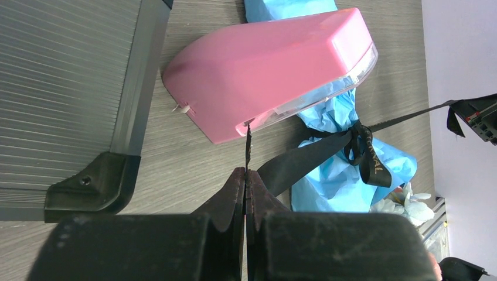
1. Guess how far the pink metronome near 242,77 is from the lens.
Depth: 0.200 m.
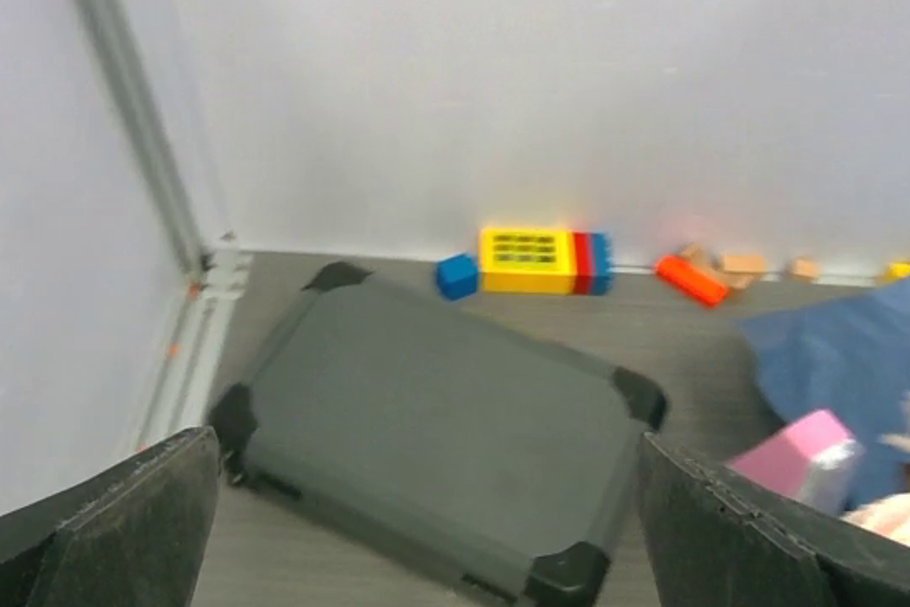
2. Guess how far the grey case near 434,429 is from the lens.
Depth: 0.575 m.
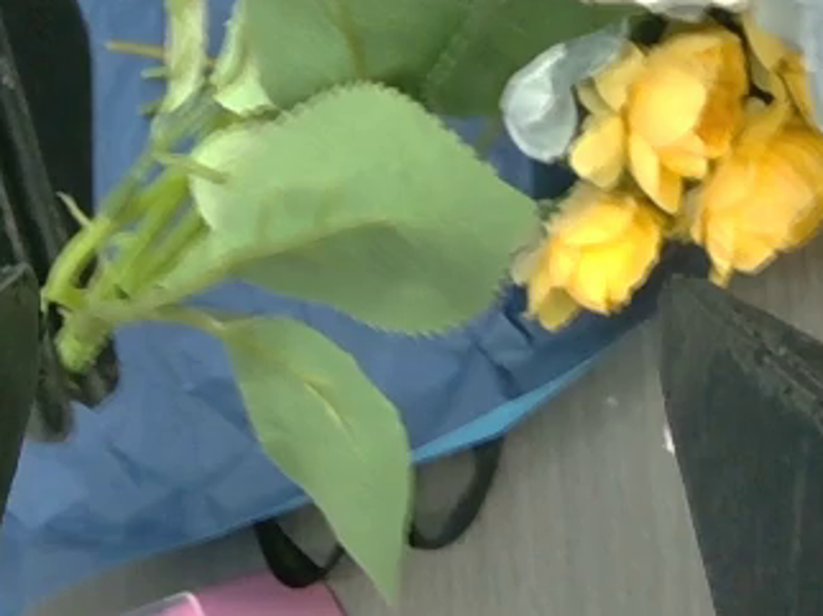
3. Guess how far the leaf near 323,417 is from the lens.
Depth: 0.155 m.
